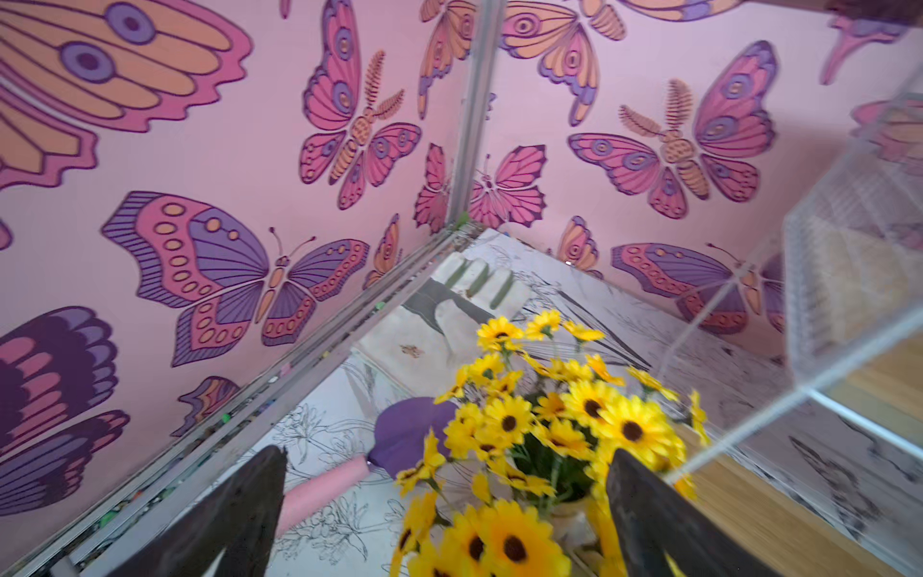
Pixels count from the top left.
How far forward of the tool tip is the sunflower at x=498, y=333, along the tool axis?
A: 9 cm
B: 12 cm
C: 17 cm
C: 17 cm
sideways offset the sunflower at x=498, y=333 vs gripper
A: right 4 cm
B: left 4 cm
A: right 4 cm
